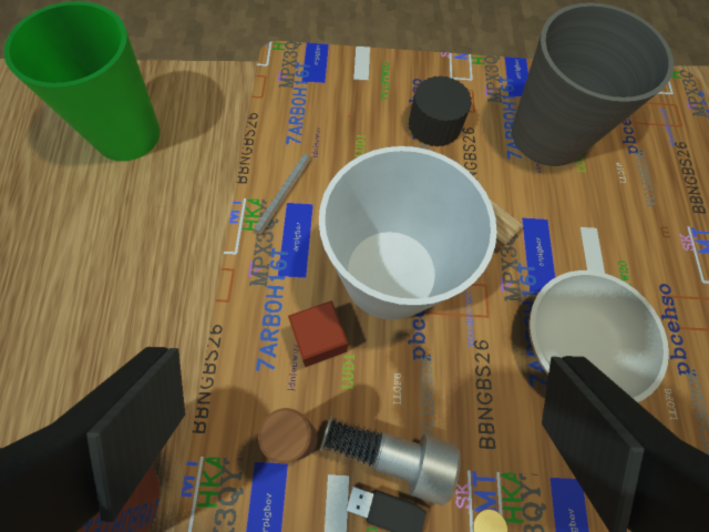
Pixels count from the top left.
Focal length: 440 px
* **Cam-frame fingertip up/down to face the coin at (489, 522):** down
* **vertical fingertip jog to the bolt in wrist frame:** down: 10.1 centimeters
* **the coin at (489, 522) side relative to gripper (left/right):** right
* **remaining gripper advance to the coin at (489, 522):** 10.3 centimeters
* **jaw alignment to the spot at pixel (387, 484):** right: 1.3 centimeters and down: 12.7 centimeters
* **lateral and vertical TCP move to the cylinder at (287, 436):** left: 3.1 centimeters and down: 6.0 centimeters
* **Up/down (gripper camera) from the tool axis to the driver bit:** up
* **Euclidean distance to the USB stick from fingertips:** 16.3 centimeters
